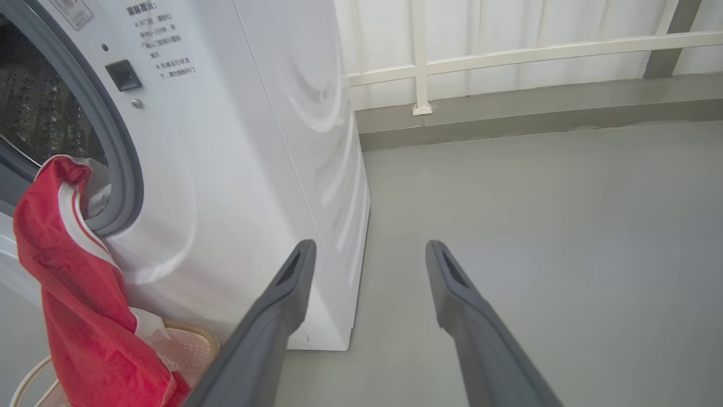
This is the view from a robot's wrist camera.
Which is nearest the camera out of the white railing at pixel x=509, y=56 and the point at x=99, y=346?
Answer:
the point at x=99, y=346
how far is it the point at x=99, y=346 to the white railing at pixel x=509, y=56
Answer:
111.4 centimeters
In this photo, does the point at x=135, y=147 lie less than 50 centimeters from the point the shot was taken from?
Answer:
yes
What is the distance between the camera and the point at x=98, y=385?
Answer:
34.4 centimeters
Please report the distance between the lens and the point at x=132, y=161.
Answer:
26.3 centimeters
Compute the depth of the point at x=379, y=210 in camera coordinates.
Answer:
72.0 centimeters
